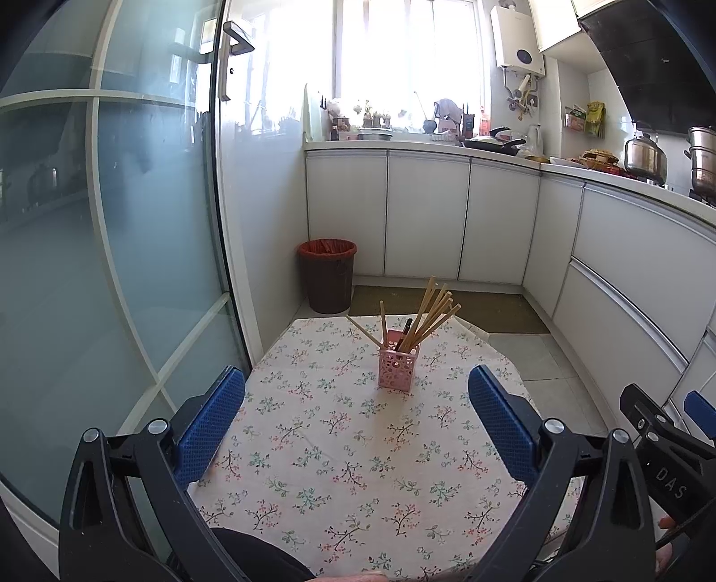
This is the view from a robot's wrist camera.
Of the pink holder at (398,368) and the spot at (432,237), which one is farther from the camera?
spot at (432,237)
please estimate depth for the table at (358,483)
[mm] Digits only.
353
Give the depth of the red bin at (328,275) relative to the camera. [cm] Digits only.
119.2
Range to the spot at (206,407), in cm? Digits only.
8.0
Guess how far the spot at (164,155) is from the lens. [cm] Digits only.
28.4
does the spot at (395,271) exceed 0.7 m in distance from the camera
Yes.
